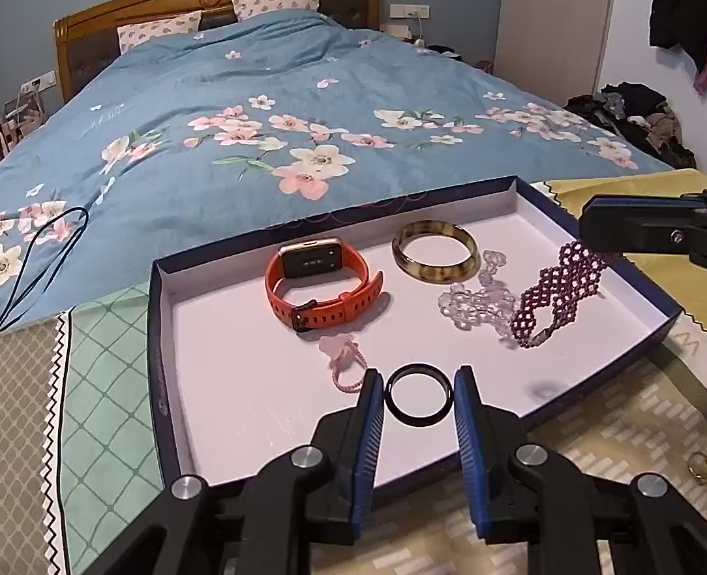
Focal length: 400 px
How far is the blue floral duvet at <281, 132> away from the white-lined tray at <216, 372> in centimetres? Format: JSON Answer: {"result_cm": 51.7}
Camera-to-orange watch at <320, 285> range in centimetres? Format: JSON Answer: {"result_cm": 26.7}
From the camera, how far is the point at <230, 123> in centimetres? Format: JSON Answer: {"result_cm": 65.9}
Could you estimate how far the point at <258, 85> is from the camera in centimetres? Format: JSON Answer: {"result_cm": 93.8}
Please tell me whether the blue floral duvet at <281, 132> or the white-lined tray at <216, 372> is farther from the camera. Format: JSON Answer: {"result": "blue floral duvet"}
